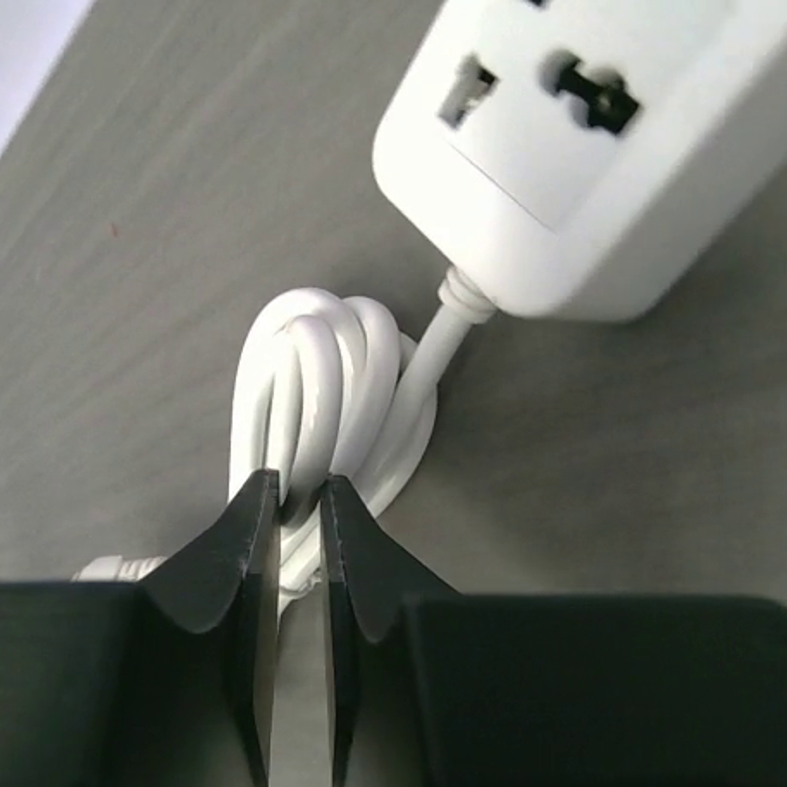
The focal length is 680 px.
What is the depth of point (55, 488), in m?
0.311
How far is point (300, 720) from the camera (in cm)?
19.6
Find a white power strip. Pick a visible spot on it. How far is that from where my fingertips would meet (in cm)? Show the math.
Where the fingertips would meet: at (301, 494), depth ≈ 14.9 cm
White power strip: at (570, 145), depth ≈ 9.5 cm
Ahead = object depth - fingertip depth = 9.5 - 14.9 = -5.4 cm
Right of the fingertips ≈ 3.9 cm
Down from the fingertips ≈ -5.6 cm
Straight-line distance = √(ahead² + right² + down²) = √((-5.4)² + 3.9² + (-5.6)²) = 8.7 cm
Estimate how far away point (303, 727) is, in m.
0.196
